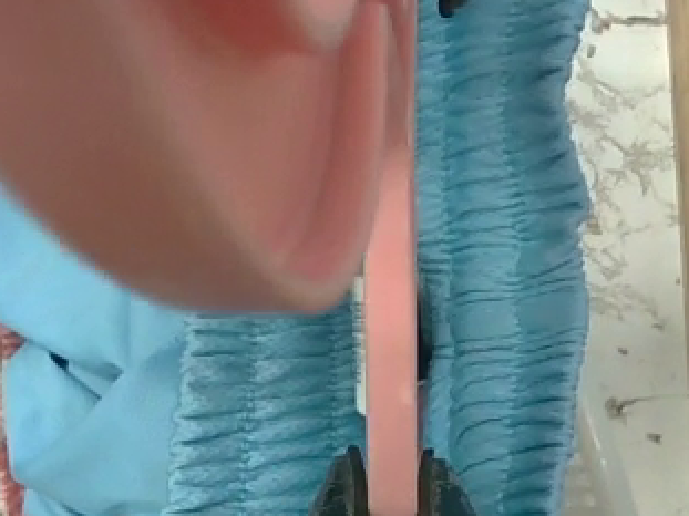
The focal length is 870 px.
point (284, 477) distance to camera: 0.16 m.
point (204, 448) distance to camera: 0.16 m.
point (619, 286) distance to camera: 0.53 m.
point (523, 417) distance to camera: 0.16 m.
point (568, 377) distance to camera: 0.16 m.
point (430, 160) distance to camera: 0.17 m.
